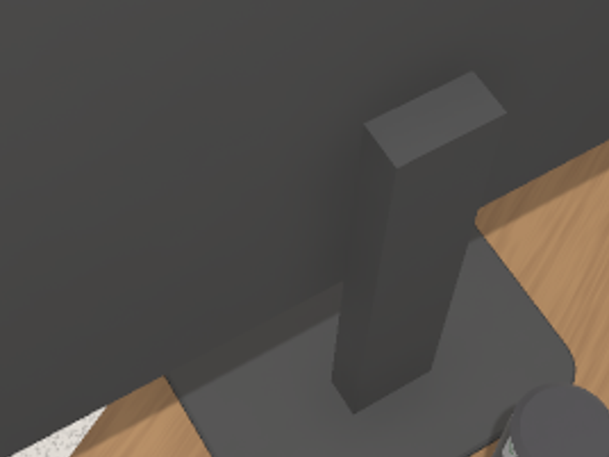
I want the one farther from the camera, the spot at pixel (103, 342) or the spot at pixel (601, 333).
The spot at pixel (601, 333)
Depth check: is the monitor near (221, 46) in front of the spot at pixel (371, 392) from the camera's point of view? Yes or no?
Yes
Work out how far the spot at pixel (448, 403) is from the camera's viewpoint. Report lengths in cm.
Roughly 73.8 cm
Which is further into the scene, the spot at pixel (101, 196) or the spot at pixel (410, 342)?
The spot at pixel (410, 342)
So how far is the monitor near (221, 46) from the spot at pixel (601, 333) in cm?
Roughly 43.7 cm
